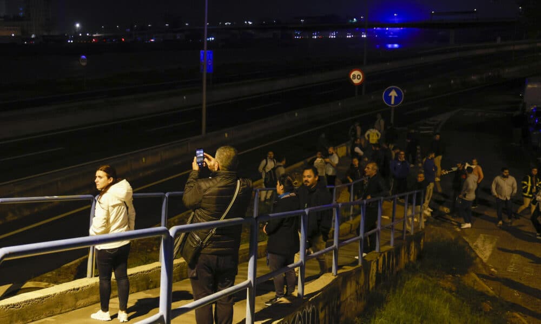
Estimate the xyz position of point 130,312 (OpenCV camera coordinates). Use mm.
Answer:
(-1344, 1442, 6055)

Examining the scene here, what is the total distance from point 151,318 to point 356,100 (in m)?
36.8

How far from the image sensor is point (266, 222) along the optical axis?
21.1ft

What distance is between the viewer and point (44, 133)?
1095 inches

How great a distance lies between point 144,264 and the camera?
871 centimetres

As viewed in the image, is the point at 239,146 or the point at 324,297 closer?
the point at 324,297

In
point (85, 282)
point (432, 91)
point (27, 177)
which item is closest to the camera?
point (85, 282)

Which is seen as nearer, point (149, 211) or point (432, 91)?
point (149, 211)

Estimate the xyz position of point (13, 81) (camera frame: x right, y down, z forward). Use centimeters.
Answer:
(-1890, -595, 4656)

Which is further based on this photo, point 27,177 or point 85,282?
point 27,177

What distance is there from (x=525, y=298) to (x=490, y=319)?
2.02 meters

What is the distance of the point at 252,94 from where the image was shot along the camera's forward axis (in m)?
46.2

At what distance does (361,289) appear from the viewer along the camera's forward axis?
8758mm

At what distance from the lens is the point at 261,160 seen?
2475 centimetres

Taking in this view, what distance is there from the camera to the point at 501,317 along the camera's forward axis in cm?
1085

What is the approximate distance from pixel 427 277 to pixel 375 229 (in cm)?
313

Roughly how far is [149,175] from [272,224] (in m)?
15.3

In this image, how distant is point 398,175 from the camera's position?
615 inches

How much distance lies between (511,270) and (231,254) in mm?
10471

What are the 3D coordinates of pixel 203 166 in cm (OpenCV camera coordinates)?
(-58, 4, 545)

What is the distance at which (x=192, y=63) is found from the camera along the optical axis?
2650 inches

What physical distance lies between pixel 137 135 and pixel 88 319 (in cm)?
2347

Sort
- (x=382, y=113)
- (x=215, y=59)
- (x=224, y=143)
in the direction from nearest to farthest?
(x=224, y=143) < (x=382, y=113) < (x=215, y=59)
